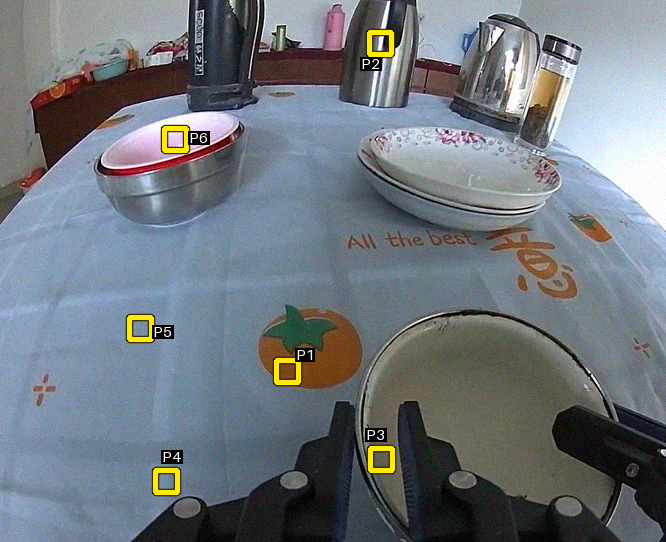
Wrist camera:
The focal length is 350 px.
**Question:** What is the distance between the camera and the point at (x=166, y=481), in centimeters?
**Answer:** 11.8 centimeters

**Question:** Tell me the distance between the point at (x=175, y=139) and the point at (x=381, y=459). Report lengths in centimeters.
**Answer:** 30.3 centimeters

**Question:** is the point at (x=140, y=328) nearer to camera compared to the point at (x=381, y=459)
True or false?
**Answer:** false

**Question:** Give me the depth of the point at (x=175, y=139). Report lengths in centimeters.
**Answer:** 28.3 centimeters

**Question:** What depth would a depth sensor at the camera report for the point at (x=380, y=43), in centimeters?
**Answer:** 50.7 centimeters

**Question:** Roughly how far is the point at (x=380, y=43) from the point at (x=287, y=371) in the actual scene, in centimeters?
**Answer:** 56.6 centimeters

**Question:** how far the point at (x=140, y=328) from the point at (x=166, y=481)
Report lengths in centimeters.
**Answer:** 9.3 centimeters

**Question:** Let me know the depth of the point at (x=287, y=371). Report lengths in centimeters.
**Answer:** 16.6 centimeters

